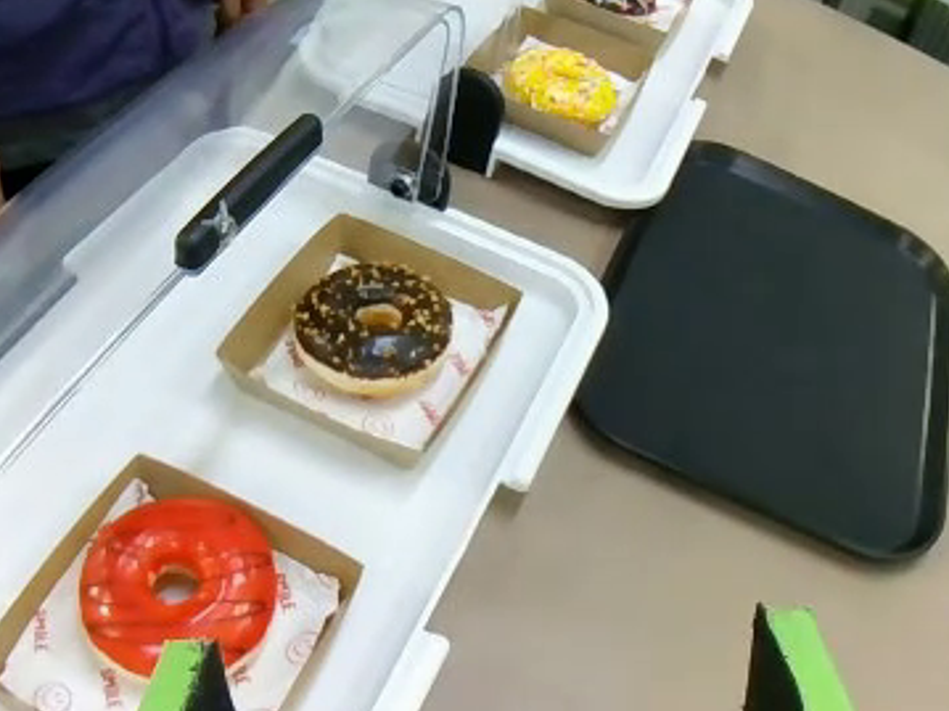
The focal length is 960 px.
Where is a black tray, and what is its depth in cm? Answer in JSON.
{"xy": [773, 360], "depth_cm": 62.4}
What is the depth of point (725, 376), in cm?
60.8
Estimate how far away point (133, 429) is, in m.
0.51
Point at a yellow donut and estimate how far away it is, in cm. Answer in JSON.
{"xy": [556, 80], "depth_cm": 73.7}
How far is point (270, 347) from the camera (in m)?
0.55
